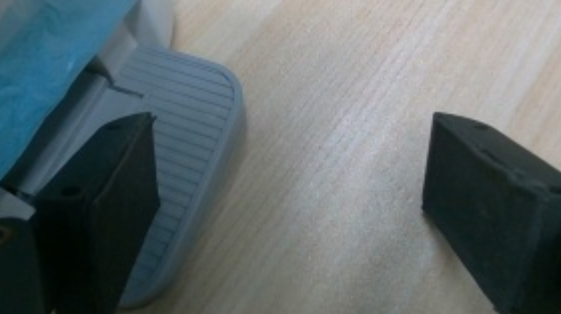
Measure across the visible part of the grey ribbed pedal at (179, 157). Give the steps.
Physical size ≈ 5.9 cm
Endpoints: (177, 53), (182, 259)
Size in the image = sqrt((182 - 177)^2 + (259 - 53)^2) = 206 px
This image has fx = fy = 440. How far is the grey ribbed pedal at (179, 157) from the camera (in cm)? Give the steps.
Distance = focal length * physical size / size in the image = 440 * 5.9 / 206 = 12.6 cm
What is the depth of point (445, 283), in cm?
10.0
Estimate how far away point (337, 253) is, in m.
0.107
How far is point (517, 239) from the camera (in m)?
0.066
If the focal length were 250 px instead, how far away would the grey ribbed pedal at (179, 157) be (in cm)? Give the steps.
Distance = focal length * physical size / size in the image = 250 * 5.9 / 206 = 7.2 cm
